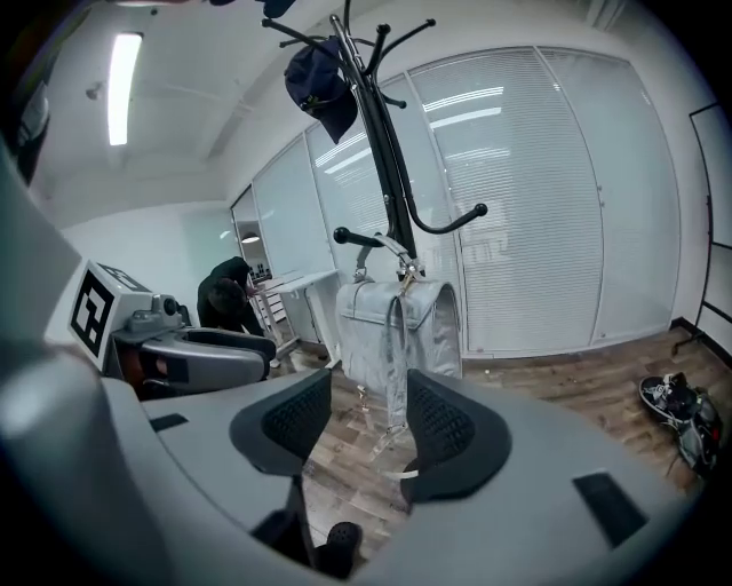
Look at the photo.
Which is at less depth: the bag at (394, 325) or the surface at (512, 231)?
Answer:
The bag at (394, 325).
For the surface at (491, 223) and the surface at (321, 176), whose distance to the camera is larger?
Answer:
The surface at (321, 176).
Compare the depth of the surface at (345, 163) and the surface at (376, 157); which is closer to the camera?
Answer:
The surface at (376, 157).
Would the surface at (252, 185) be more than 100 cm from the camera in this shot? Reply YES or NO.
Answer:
YES.
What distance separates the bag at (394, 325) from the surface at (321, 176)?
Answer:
167.0 cm.
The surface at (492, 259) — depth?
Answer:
103.3 cm.
